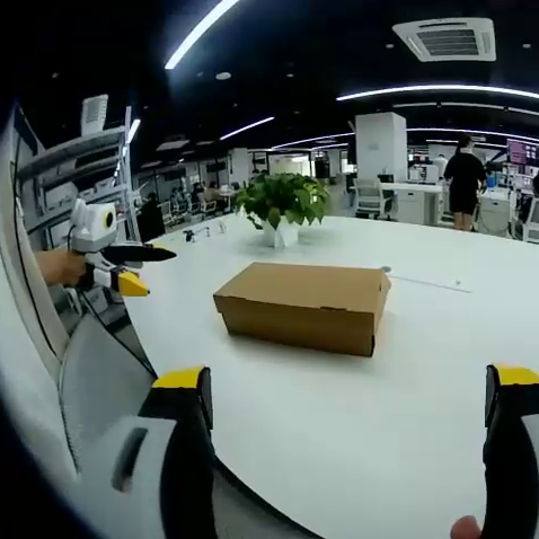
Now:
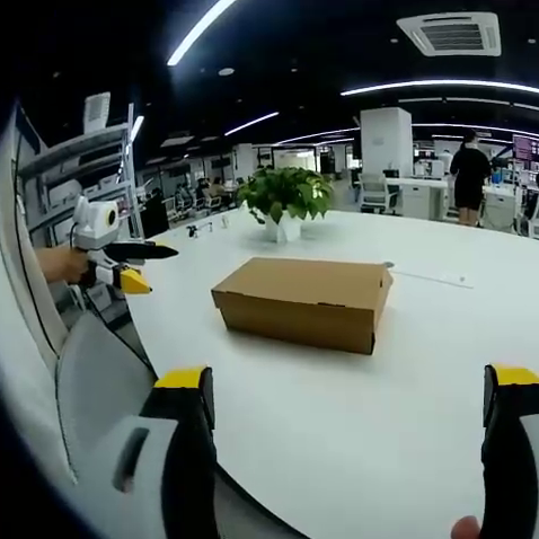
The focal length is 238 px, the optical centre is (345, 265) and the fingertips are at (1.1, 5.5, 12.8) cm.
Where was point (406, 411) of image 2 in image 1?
[407, 411]
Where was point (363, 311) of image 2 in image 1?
[364, 314]
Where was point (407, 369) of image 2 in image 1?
[407, 370]
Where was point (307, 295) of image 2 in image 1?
[307, 300]
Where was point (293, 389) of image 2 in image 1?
[296, 391]
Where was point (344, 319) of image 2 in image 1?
[344, 323]
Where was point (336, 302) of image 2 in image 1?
[337, 306]
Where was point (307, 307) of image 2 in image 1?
[308, 311]
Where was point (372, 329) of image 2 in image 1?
[372, 332]
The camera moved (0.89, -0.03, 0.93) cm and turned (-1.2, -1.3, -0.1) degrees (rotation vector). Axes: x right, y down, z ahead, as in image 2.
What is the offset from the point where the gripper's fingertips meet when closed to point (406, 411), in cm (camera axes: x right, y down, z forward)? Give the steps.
Match in image 1: (407, 411)
Lens distortion: too large to triangulate
Estimated depth ≈ 25.5 cm
Right of the camera ≈ 7.7 cm
Down from the camera ≈ 18.6 cm
Offset = (right, down, depth) - fingertips = (7.7, 18.6, 25.5) - (1.1, 5.5, 12.8) = (6.6, 13.1, 12.7) cm
Between the fingers? no
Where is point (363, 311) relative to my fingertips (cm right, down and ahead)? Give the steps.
Match in image 1: (364, 314)
Lens distortion: small
Without the rotation = (364, 314) rotated by (1.2, 1.3, 0.1) degrees = (369, 309)
Disparity in x = 369 - 363 = 6 px, too small to triangulate
Estimated depth ≈ 32.5 cm
Right of the camera = (x - centre x) * depth / focal length = (363 - 345) * 32.5 / 238 = 2.5 cm
Down from the camera = (y - centre y) * depth / focal length = (311 - 265) * 32.5 / 238 = 6.3 cm
Offset = (right, down, depth) - fingertips = (2.5, 6.3, 32.5) - (1.1, 5.5, 12.8) = (1.4, 0.8, 19.7) cm
Between the fingers? no
